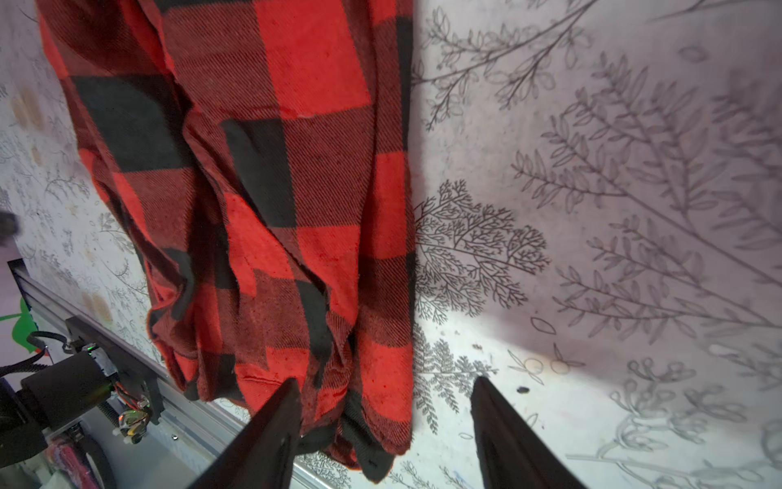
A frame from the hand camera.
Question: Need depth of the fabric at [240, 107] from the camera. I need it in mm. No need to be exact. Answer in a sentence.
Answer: It's roughly 101 millimetres from the lens.

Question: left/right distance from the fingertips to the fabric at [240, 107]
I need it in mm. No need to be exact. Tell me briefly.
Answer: 53 millimetres left.

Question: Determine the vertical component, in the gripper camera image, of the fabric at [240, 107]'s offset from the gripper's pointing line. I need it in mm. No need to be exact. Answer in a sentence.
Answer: Offset is 82 millimetres up.

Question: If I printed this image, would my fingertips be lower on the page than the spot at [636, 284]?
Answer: Yes.

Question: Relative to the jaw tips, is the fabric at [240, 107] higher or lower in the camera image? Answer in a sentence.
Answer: In the camera image, the fabric at [240, 107] appears higher than the jaw tips.

